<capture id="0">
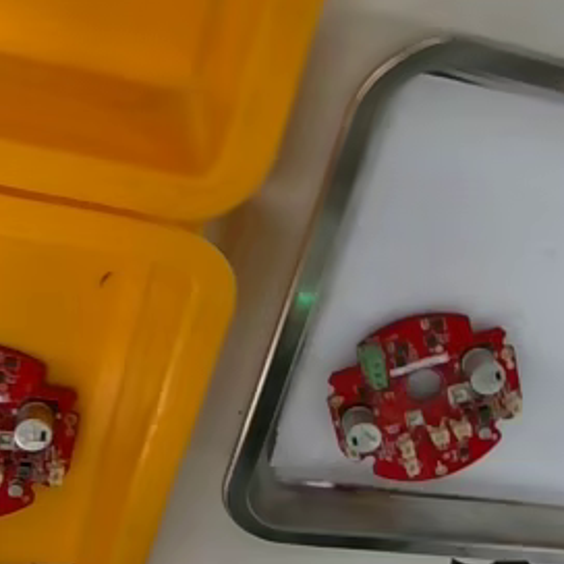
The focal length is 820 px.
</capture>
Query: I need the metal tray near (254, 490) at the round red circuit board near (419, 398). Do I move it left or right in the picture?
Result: right
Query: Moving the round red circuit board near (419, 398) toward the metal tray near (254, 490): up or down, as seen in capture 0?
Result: down
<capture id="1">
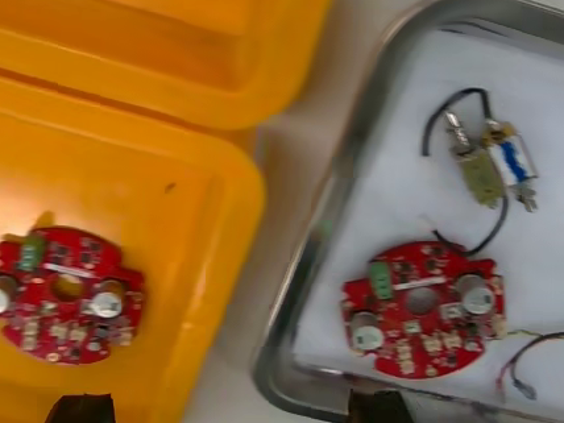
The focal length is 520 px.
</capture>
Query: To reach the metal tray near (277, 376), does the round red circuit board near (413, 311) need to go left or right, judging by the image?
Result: left
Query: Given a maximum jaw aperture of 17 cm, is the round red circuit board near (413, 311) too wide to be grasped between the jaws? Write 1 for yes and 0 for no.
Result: 0
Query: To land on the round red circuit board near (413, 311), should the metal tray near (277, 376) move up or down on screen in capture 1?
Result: up
